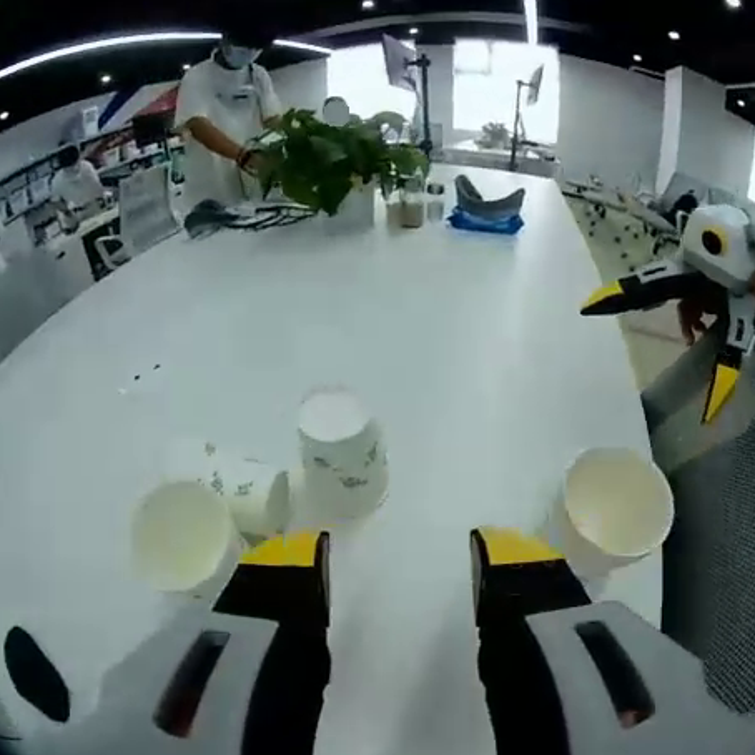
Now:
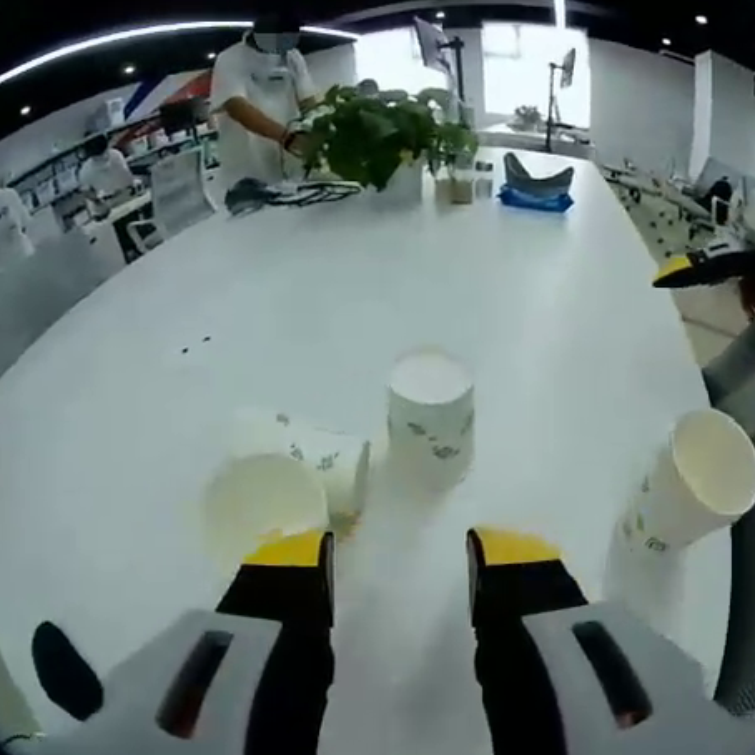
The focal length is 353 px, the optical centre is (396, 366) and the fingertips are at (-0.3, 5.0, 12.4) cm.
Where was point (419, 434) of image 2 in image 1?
[325, 467]
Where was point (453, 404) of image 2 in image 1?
[352, 440]
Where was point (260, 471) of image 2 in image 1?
[182, 497]
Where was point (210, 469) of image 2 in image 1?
[144, 495]
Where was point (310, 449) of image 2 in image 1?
[229, 478]
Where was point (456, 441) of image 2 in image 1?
[361, 472]
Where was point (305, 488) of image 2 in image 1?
[215, 515]
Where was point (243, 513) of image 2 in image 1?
[166, 538]
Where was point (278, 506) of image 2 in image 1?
[196, 532]
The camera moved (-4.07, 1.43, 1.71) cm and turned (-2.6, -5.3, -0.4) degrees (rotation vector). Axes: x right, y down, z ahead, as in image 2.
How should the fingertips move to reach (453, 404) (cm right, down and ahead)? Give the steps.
Match in image 1: (352, 440)
Lens distortion: small
Corrected for the turn = (352, 440) rotated by (2.6, 5.3, 0.4) degrees = (385, 423)
Disparity in x = 385 - 453 = -68 px
Pixels from centre = 385 - 396 = -11 px
Depth = (focal length * move right - pixels from centre * move ahead) / disparity = (353 * (-4.07) - (-11) * 1.71) / (-68) = (-1436.71 - (-18.81)) / (-68) = -1417.9 / (-68) = 20.9 cm
Right of the camera = (x - centre x) * depth / focal length = (453 - 396) * 20.9 / 353 = 3.4 cm
Down from the camera = (y - centre y) * depth / focal length = (404 - 366) * 20.9 / 353 = 2.2 cm
Offset = (right, down, depth) - fingertips = (3.4, 2.2, 20.9) - (-0.3, 5.0, 12.4) = (3.7, -2.8, 8.5) cm
Between the fingers? no
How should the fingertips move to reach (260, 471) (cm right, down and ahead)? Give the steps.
Match in image 1: (182, 497)
Lens distortion: too large to triangulate
Depth by eye: about 17.4 cm
Right of the camera: about -7.3 cm
Down from the camera: about 5.6 cm
Offset = (right, down, depth) - fingertips = (-7.3, 5.6, 17.4) - (-0.3, 5.0, 12.4) = (-7.0, 0.6, 5.0) cm
Between the fingers? no
